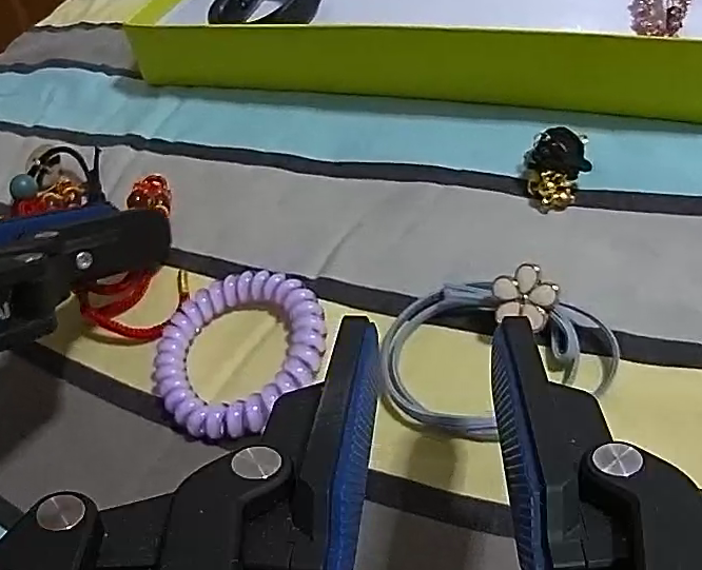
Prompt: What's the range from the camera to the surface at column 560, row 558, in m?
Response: 0.070 metres

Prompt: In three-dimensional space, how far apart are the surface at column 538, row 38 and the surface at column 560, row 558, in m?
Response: 0.172 metres

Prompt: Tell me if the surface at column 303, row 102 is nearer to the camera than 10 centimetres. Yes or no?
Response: no

